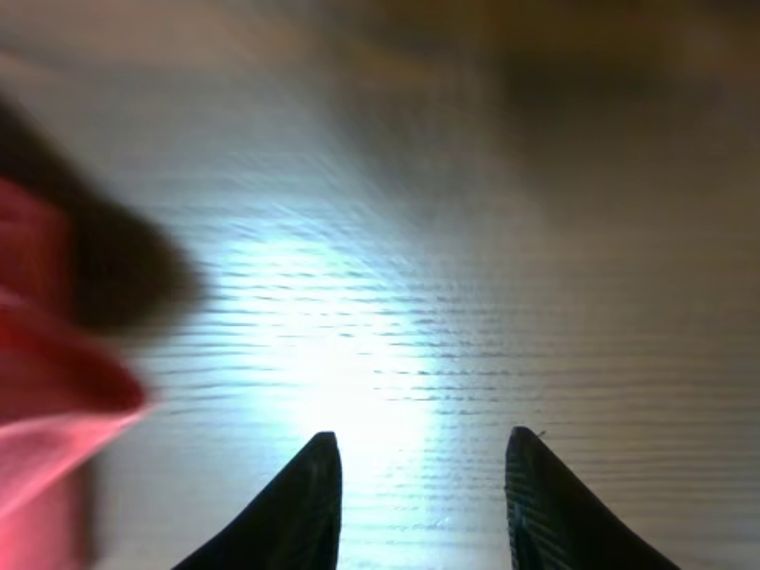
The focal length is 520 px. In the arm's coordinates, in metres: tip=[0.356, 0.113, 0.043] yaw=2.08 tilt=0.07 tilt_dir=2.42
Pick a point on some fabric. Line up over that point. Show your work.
Fabric: pixel (29, 398)
Where the gripper would land: (407, 325)
Offset right in the picture ≈ -0.083 m
Offset up in the picture ≈ 0.003 m
Picture right, in the arm's axes = (cos(yaw), sin(yaw)) = (cos(2.08), sin(2.08)) = (-0.487, 0.873)
Picture up, in the arm's axes = (-sin(yaw), cos(yaw)) = (-0.873, -0.487)
Move = offset right × picture right + offset up × picture up = -0.083 × (-0.487, 0.873) + 0.003 × (-0.873, -0.487) = (0.038, -0.074) m
Goal = tip + move = (0.356, 0.113) + (0.038, -0.074) = (0.394, 0.039) m
Distance to move = √(0.038² + (-0.074)²) = 0.083 m
Lined up before moving (within 0.02 m)? 0.083 ≥ 0.02, so no
